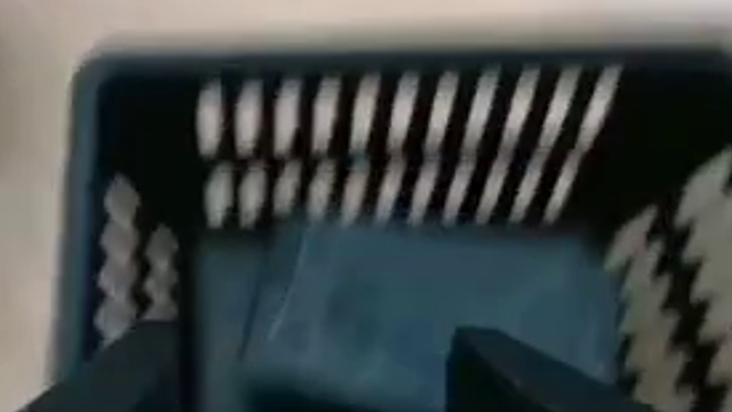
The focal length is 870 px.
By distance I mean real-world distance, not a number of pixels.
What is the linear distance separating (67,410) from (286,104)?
0.09 metres

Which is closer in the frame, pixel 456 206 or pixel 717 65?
pixel 717 65

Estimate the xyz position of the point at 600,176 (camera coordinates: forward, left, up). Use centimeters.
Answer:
(17.3, -4.3, 0.6)

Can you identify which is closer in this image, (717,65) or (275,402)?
(717,65)

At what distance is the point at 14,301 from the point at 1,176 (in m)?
0.03

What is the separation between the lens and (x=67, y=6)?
22.1 centimetres

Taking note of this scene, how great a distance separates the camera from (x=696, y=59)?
0.504ft

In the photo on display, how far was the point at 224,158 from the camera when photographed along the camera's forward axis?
164mm

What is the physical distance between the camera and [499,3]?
23.5cm

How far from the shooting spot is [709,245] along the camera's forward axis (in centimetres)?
16.1

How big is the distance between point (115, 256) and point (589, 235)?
0.312 ft

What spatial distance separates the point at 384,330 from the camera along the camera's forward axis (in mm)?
164

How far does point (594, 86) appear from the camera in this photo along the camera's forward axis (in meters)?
0.16

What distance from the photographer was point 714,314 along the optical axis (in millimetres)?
158

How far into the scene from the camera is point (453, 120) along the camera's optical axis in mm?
160

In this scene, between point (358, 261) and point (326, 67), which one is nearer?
point (326, 67)

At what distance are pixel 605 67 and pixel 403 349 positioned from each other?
0.06m

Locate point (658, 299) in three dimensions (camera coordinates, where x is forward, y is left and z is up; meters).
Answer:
(0.170, -0.053, -0.017)

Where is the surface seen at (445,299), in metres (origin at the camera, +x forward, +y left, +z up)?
(0.169, -0.014, -0.018)

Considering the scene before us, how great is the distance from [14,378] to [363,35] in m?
0.12

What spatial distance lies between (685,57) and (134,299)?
0.340 ft
